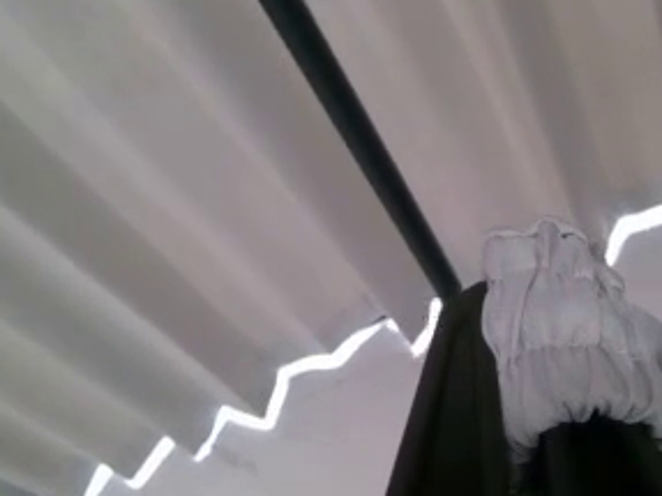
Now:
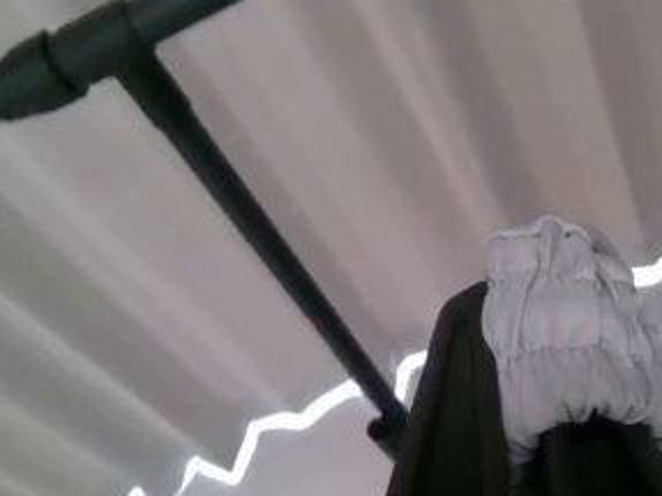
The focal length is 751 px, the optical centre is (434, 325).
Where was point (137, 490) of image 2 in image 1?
[166, 439]
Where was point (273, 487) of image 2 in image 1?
[307, 432]
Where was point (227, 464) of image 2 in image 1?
[259, 410]
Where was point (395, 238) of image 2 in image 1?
[433, 168]
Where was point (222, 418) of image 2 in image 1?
[253, 360]
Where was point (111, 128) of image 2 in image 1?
[140, 43]
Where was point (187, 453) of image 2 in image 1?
[218, 400]
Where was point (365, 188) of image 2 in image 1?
[403, 112]
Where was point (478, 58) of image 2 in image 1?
out of view
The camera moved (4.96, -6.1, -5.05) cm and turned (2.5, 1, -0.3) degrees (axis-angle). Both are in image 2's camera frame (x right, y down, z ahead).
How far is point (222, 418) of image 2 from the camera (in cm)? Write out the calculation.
Same point in image 1: (253, 360)
Lens distortion: small
Corrected for the turn = (253, 360) rotated by (-2.5, -1, 0.3) degrees = (238, 392)
Shift in y = 392 - 418 = -26 px
Pixels from centre = 392 - 325 = 67 px
Depth = (focal length × move down - pixels from centre × move ahead) / shift = (751 × (-6.1) - 67 × (-5.05)) / (-26) = (-4581.1 - (-338.35)) / (-26) = -4242.75 / (-26) = 163.2 cm
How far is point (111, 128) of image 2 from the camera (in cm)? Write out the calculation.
Same point in image 1: (140, 43)
Lens distortion: small
Corrected for the turn = (140, 43) rotated by (-2.5, -1, 0.3) degrees = (131, 76)
Shift in y = 76 - 128 = -52 px
Pixels from centre = 76 - 325 = -249 px
Depth = (focal length × move down - pixels from centre × move ahead) / shift = (751 × (-6.1) - (-249) × (-5.05)) / (-52) = (-4581.1 - 1257.45) / (-52) = -5838.55 / (-52) = 112.3 cm
